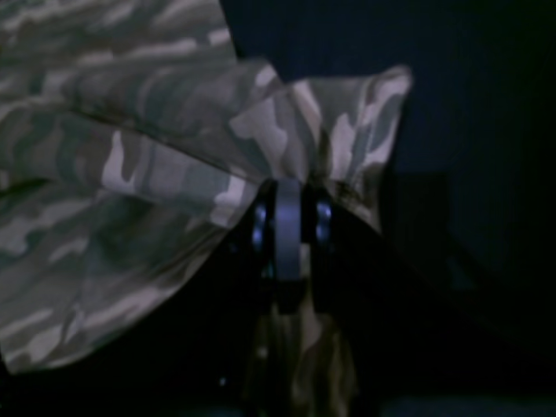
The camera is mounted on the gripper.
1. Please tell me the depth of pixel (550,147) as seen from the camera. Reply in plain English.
The camera's distance to pixel (550,147) comes out to 16.1 centimeters.
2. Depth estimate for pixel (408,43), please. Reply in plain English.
In camera coordinates, pixel (408,43) has a depth of 17.7 centimeters.
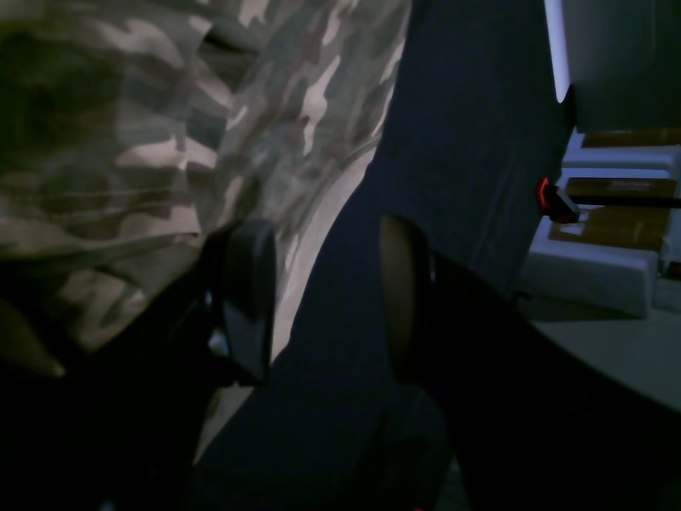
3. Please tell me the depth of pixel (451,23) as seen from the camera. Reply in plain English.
The camera's distance to pixel (451,23) comes out to 31.9 centimeters.
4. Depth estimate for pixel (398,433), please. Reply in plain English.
In camera coordinates, pixel (398,433) has a depth of 33.8 centimeters.
